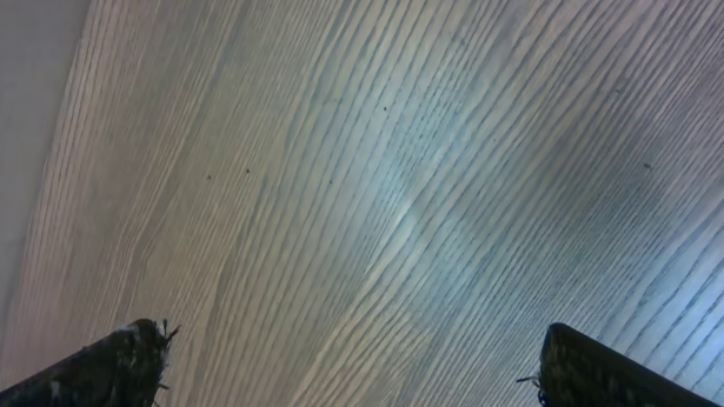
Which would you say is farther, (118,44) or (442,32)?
(118,44)

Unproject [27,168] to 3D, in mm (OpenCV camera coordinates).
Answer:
(-364, -38, 408)

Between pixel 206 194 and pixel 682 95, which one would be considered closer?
pixel 682 95

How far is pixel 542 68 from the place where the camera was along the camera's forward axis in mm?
259

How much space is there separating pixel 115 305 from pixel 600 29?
0.51m

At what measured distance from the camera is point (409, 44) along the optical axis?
11.15 inches

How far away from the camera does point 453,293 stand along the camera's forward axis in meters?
0.30

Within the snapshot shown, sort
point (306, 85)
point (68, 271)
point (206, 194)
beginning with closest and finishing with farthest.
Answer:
point (306, 85), point (206, 194), point (68, 271)

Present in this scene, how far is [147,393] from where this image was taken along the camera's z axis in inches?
3.40

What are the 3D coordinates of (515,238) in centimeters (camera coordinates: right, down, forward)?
(11.1, 2.5, 27.8)

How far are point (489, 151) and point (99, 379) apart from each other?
0.26 m

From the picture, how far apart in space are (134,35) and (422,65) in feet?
0.91

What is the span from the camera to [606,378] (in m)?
0.07

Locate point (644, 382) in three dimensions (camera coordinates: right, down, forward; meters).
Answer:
(0.049, 0.031, 0.066)

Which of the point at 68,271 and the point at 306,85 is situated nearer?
the point at 306,85

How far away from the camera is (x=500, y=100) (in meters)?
0.27

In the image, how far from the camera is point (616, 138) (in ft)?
0.82

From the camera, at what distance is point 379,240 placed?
31.0 centimetres

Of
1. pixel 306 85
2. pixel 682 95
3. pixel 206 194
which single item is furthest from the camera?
pixel 206 194

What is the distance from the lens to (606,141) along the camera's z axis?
0.25 meters

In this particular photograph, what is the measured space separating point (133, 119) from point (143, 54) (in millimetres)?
63

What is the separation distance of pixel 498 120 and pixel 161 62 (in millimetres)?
305

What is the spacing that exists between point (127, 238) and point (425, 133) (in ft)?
1.06
